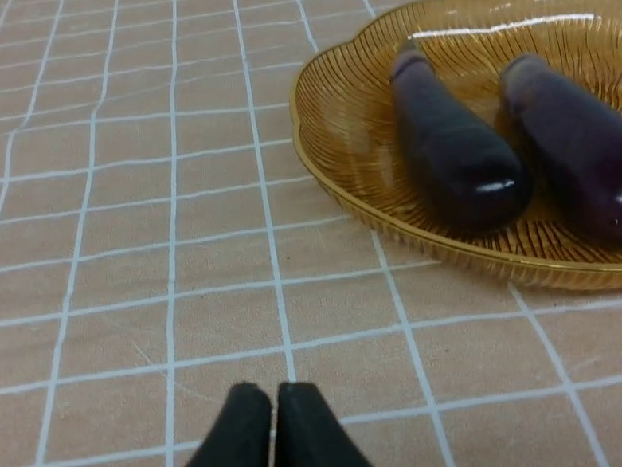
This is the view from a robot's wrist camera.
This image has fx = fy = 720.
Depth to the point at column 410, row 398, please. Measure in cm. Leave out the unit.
26.6
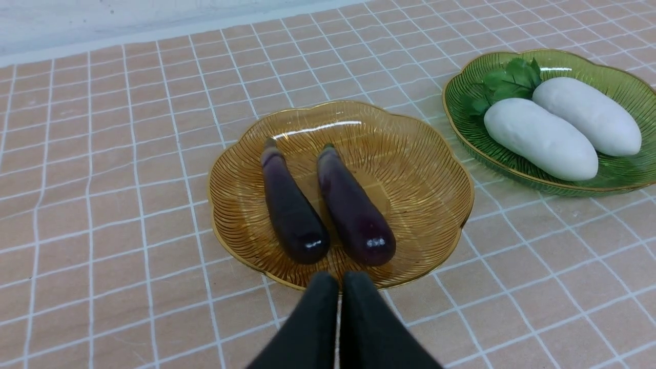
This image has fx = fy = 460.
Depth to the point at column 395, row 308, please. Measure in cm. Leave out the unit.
38.7
